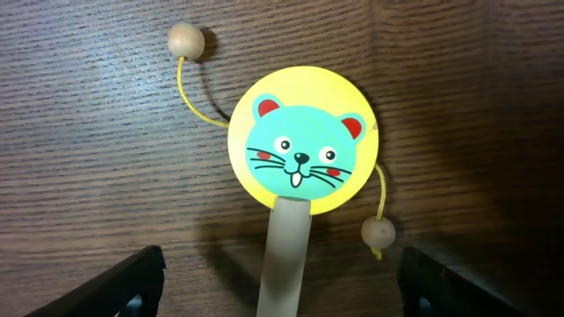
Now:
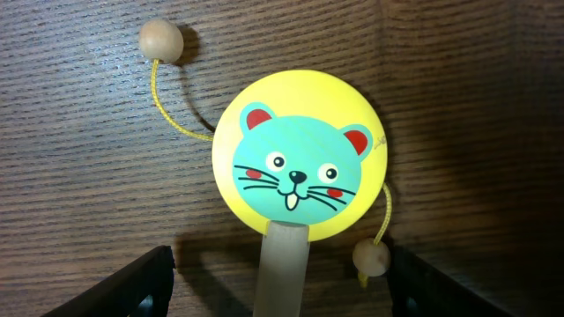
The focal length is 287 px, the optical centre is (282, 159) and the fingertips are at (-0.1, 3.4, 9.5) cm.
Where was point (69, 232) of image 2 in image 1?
[98, 210]
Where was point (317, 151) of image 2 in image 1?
[318, 136]
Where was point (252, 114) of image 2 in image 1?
[263, 103]
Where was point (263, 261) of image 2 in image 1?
[271, 233]
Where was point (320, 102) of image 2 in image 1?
[321, 94]
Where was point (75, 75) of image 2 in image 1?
[109, 71]
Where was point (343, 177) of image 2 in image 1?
[340, 158]
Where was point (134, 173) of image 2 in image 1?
[157, 157]
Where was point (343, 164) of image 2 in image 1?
[340, 147]
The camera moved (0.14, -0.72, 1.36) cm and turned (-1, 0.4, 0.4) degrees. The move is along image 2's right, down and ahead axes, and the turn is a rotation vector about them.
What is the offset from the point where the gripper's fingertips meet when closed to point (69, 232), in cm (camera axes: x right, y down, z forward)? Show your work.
In image 1: (98, 210)
Lens distortion: small
With the camera's turn undone = (98, 210) rotated by (1, -0.4, -0.4) degrees = (96, 206)
Disparity in x = 96 - 69 = 27 px
Pixels from centre = 96 - 282 = -186 px
Depth = (focal length * move right - pixels from centre * move ahead) / disparity = (287 * 0.14 - (-186) * 1.36) / 27 = (40.18 - (-252.96)) / 27 = 293.14 / 27 = 10.9 cm
Right of the camera = (x - centre x) * depth / focal length = (69 - 282) * 10.9 / 287 = -8.1 cm
Down from the camera = (y - centre y) * depth / focal length = (232 - 159) * 10.9 / 287 = 2.8 cm
Offset = (right, down, depth) - fingertips = (-8.1, 2.8, 10.9) - (-0.1, 3.4, 9.5) = (-8.0, -0.6, 1.4) cm
If I closed now, would that point be between the fingertips? no
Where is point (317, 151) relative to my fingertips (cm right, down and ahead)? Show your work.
In image 1: (318, 136)
Lens distortion: small
With the camera's turn undone = (318, 136) rotated by (1, -0.4, -0.4) degrees = (316, 131)
Disparity in y = 131 - 151 = -20 px
Pixels from centre = 131 - 159 = -28 px
Depth = (focal length * move down - pixels from centre * move ahead) / disparity = (287 * (-0.72) - (-28) * 1.36) / (-20) = (-206.64 - (-38.08)) / (-20) = -168.56 / (-20) = 8.4 cm
Right of the camera = (x - centre x) * depth / focal length = (317 - 282) * 8.4 / 287 = 1.0 cm
Down from the camera = (y - centre y) * depth / focal length = (151 - 159) * 8.4 / 287 = -0.2 cm
Offset = (right, down, depth) - fingertips = (1.0, -0.2, 8.4) - (-0.1, 3.4, 9.5) = (1.1, -3.6, -1.1) cm
If I closed now, would that point be between the fingertips? no
